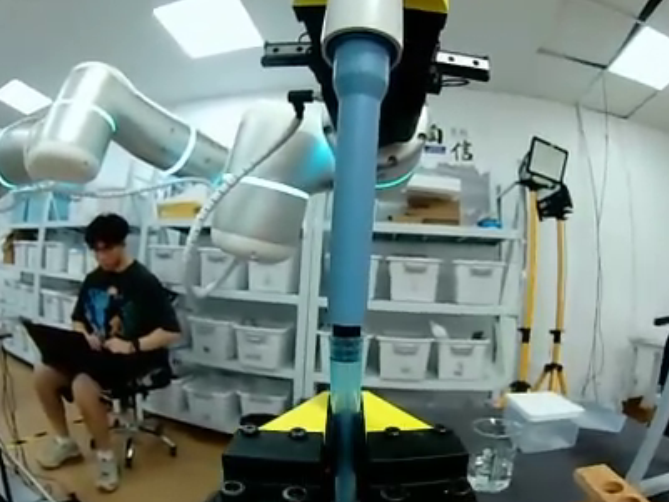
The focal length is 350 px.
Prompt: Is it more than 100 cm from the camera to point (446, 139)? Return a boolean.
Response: True

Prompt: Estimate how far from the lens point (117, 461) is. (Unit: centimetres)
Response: It's roughly 124.4 cm from the lens.

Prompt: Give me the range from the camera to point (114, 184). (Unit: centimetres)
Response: Roughly 281.3 cm from the viewpoint.

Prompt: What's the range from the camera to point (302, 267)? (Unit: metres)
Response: Its depth is about 1.911 m.

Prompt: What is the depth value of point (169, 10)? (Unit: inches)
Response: Somewhere near 65.2 in.

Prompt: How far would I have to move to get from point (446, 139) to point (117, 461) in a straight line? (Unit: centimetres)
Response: approx 287.3 cm

